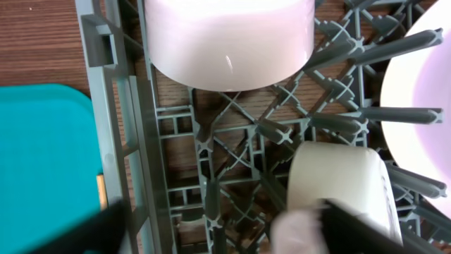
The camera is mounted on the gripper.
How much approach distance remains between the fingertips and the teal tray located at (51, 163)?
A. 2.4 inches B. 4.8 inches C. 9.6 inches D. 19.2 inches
B
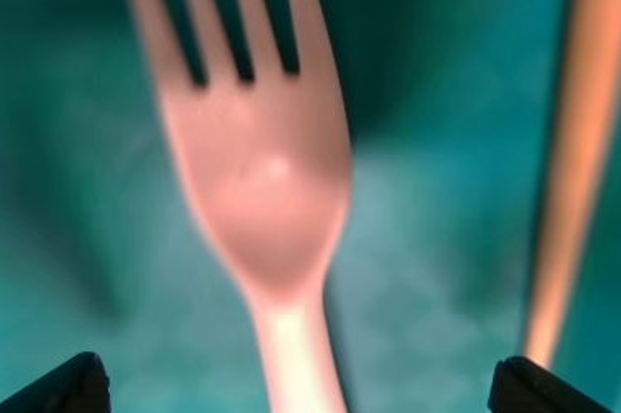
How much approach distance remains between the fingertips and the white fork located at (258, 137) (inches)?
0.2 inches.
